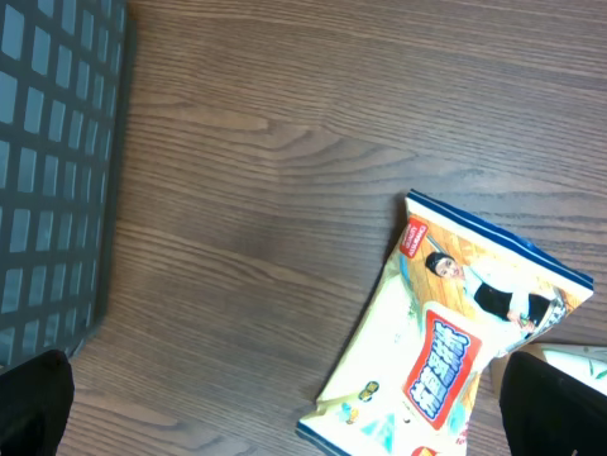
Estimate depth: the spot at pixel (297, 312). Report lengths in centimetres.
~36.0 centimetres.
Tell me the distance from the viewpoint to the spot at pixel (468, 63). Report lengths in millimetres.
~354 millimetres.
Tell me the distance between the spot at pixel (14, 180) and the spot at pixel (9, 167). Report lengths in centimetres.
~0.8 centimetres.
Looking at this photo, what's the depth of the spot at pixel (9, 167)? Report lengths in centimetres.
~22.2 centimetres.
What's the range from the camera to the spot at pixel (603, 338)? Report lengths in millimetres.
~337 millimetres.
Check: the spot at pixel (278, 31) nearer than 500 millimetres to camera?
Yes.
